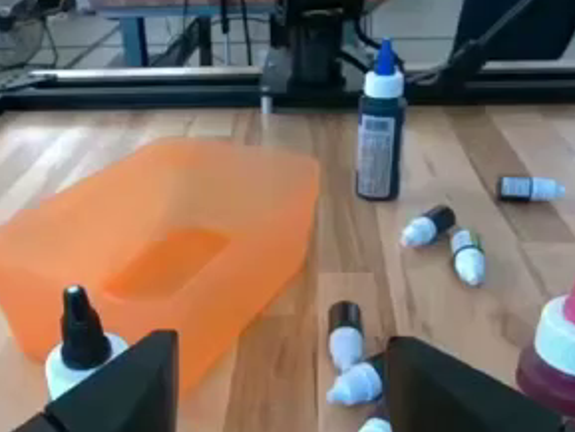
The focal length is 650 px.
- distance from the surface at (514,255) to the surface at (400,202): 0.11 metres.
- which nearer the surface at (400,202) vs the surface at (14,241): The surface at (14,241).
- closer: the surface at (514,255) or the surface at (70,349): The surface at (70,349).
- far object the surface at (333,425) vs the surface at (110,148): The surface at (110,148).
